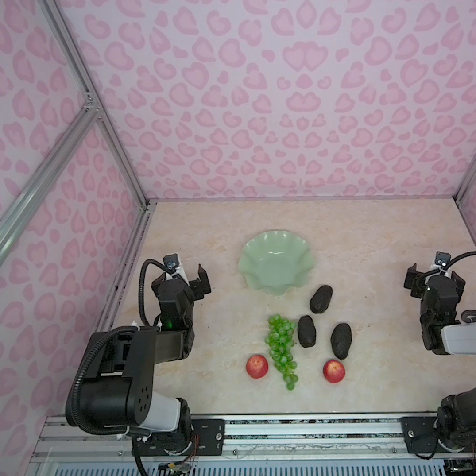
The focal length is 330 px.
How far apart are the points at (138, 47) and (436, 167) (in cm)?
100.0
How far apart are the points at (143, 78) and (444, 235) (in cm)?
105.7
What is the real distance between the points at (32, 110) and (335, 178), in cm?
88.4
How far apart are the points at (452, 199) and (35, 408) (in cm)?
139.7
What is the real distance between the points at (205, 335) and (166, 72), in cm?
73.3
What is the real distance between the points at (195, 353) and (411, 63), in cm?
97.2
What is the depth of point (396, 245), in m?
1.101
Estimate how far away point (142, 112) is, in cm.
100.0
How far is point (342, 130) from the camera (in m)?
1.055
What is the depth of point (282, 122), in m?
1.034
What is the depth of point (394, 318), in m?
0.938
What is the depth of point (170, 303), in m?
0.695
